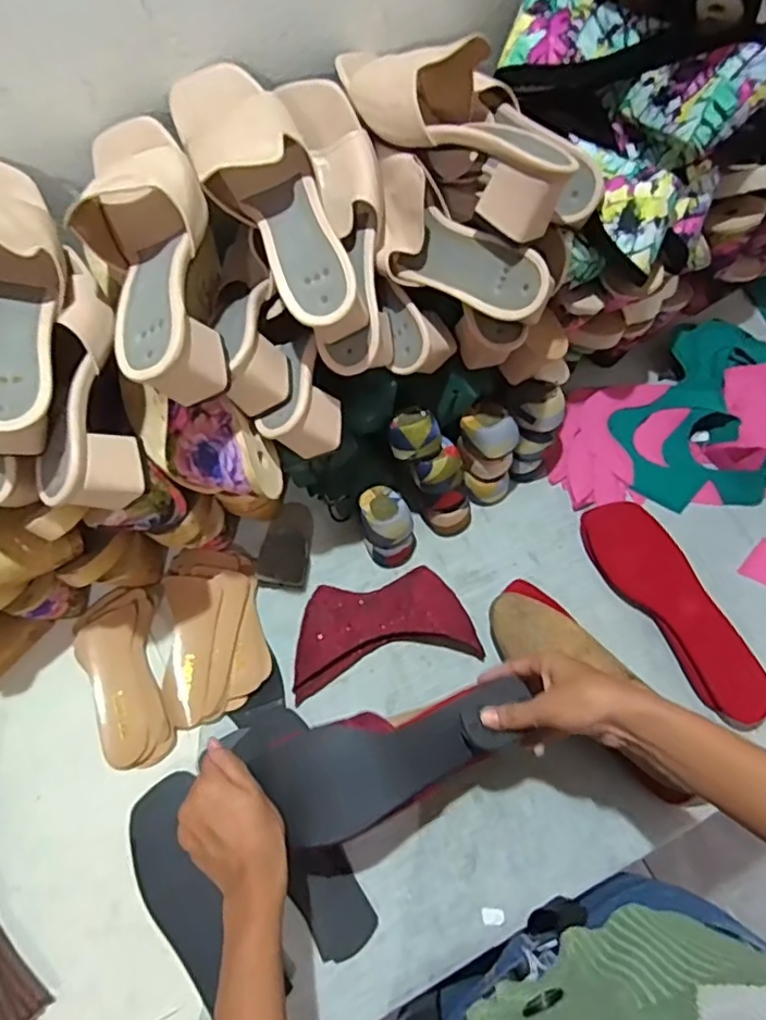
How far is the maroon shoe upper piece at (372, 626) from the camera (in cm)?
65.6
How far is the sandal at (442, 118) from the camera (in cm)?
50.1
